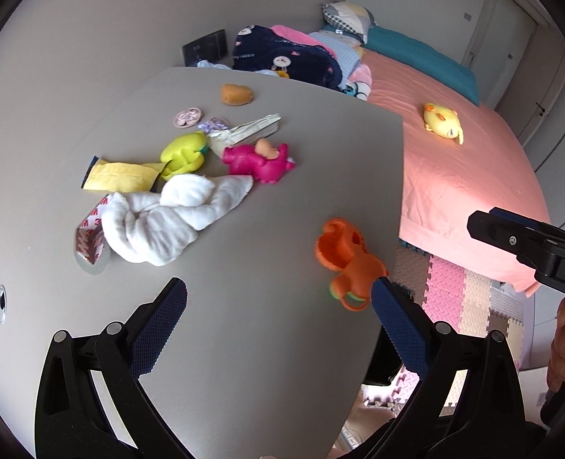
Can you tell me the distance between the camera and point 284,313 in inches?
6.61

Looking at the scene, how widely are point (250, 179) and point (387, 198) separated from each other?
0.480 ft

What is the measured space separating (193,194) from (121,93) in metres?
0.350

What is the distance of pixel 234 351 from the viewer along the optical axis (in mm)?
151

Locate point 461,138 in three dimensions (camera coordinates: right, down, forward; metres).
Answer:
(0.808, -0.401, 0.717)

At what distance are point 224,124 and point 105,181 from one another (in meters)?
0.163

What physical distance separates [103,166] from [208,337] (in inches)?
8.80

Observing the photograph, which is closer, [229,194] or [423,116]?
[229,194]

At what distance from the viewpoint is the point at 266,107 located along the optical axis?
0.283 meters

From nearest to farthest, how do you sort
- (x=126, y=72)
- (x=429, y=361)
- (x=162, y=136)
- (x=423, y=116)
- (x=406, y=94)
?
(x=429, y=361), (x=162, y=136), (x=126, y=72), (x=423, y=116), (x=406, y=94)

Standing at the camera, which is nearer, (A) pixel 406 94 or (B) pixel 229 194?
(B) pixel 229 194

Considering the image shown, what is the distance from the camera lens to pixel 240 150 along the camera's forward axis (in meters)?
0.197

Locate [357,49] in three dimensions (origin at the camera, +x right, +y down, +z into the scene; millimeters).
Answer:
(493, -1154, 1051)

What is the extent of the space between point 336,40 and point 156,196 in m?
1.128

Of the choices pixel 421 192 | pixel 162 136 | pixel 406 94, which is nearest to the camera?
pixel 162 136

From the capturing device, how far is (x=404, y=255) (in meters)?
0.995

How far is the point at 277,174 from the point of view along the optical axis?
0.209 metres

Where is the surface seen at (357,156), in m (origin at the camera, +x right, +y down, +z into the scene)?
(0.089, -0.086, 0.249)

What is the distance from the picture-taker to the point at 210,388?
0.135 m

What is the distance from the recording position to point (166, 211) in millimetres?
156

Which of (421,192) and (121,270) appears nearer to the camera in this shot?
(121,270)

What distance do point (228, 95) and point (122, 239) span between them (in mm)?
232

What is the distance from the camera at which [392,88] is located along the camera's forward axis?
2.954 ft
